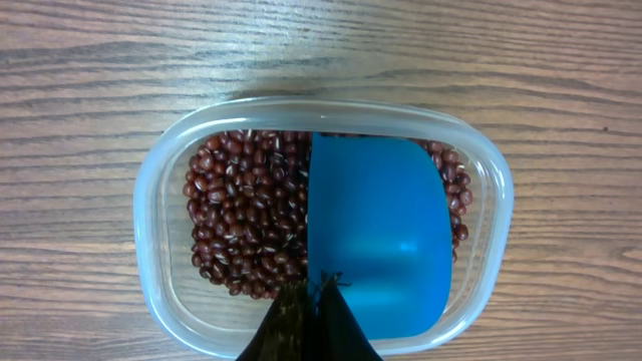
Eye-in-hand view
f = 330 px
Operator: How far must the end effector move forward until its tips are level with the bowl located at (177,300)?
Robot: 37 millimetres.
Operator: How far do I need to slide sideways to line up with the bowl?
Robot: Left 63 millimetres.
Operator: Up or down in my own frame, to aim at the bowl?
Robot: Down.
